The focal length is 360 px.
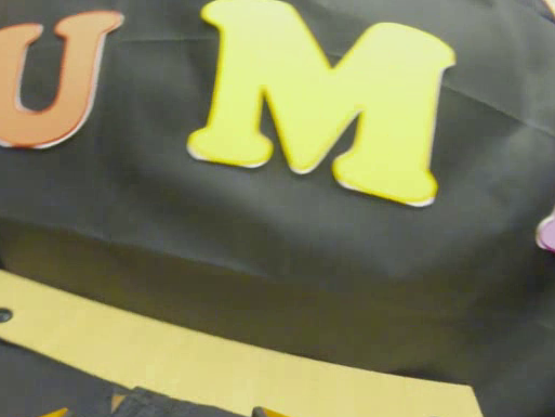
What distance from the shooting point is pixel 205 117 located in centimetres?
45.4

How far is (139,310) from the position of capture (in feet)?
1.916

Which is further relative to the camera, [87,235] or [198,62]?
[87,235]

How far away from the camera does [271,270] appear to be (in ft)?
1.660

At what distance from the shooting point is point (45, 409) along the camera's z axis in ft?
0.961

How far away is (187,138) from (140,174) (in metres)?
0.094

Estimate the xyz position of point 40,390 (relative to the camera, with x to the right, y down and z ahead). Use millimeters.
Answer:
(-309, 276, 323)

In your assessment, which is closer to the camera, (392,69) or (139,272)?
(392,69)

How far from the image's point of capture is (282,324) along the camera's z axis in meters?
0.554

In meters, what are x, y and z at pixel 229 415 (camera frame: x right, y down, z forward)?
(-0.046, 0.314, 0.390)

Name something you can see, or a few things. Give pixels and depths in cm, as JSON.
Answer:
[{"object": "table", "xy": [335, 396], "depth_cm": 49.7}]

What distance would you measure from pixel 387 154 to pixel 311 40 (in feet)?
0.649

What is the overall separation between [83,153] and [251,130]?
0.251 meters

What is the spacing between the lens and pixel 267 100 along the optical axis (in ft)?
1.465

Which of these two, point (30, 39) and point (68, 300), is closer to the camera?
point (30, 39)

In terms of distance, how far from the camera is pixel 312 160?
1.513ft

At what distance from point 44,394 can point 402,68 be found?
713mm

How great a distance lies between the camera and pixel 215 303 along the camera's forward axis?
55.0 cm
